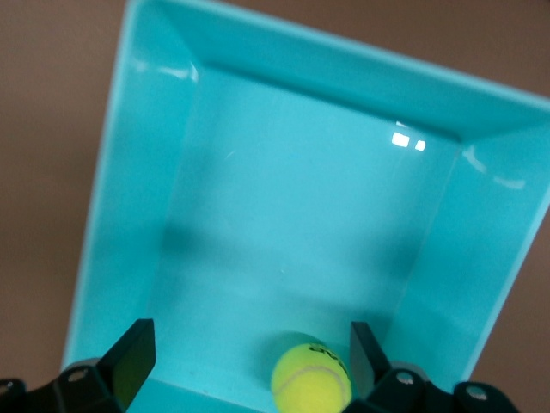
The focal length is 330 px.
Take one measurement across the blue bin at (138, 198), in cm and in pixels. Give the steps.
Actual size ≈ 24.5 cm
Opposite edges: (93, 193), (518, 267)
Size in pixels = sqrt((518 - 93)^2 + (267 - 193)^2) = 431 px
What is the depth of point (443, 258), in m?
0.236
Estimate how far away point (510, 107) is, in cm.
19.2
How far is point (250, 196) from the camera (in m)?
0.269
